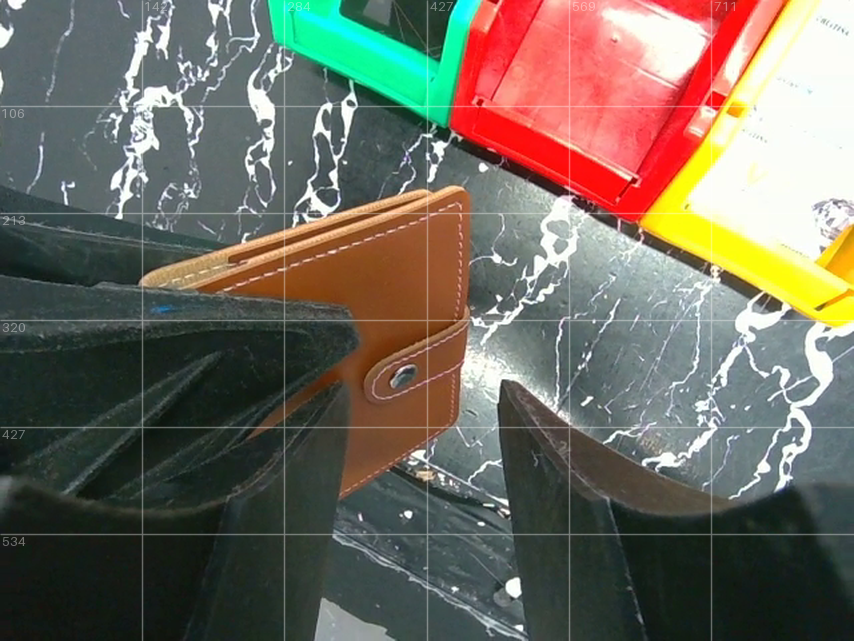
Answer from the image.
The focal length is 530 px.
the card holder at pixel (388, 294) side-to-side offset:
Left 0.9 centimeters
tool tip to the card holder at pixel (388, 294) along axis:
1.2 centimeters
